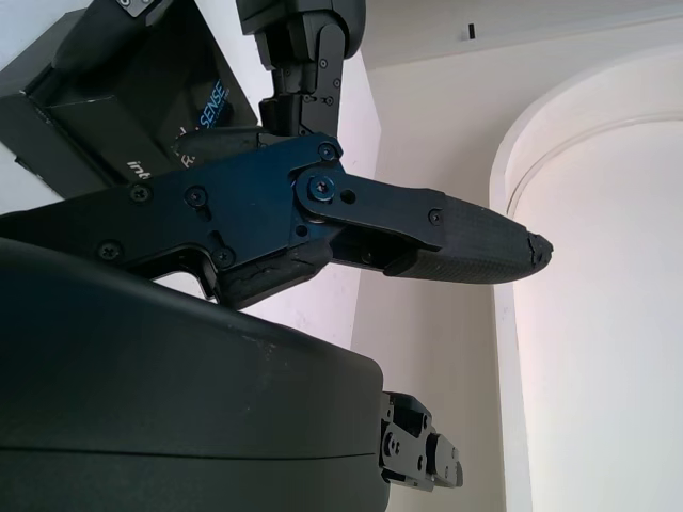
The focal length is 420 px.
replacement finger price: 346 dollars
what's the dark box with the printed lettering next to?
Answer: the black robot fingers
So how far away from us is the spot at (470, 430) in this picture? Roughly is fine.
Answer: ~57 centimeters
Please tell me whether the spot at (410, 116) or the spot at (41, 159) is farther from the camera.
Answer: the spot at (410, 116)
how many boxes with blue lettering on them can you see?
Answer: one
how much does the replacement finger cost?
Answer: 346 dollars
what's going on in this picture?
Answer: black jointed robot hand parts with screws are in the foreground, with a dark printed box behind them and pale walls with a curved arch shape in the background.
